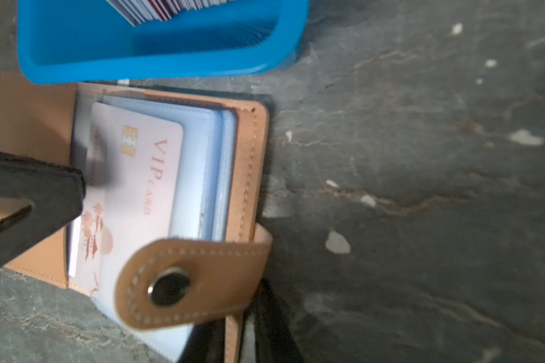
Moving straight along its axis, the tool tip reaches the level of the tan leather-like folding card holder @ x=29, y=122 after 6.0 cm.
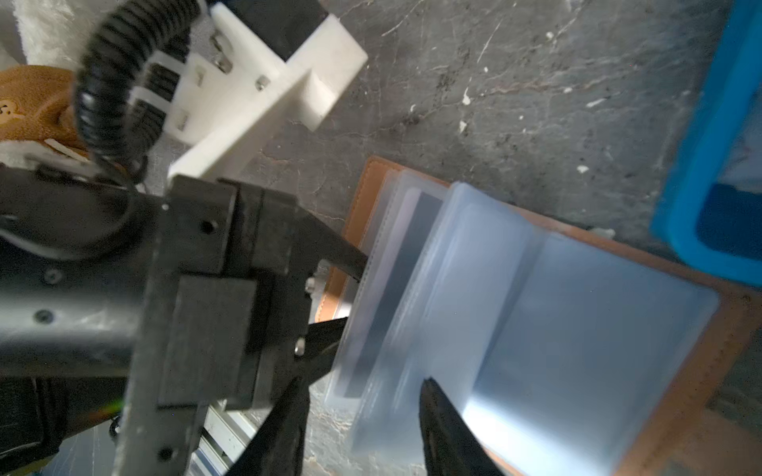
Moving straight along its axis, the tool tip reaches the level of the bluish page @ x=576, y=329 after 2.1 cm.
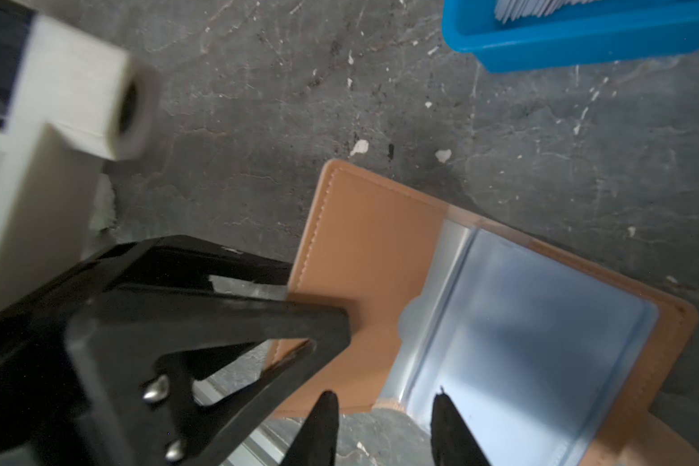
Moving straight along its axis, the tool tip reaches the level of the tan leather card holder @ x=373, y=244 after 5.0 cm.
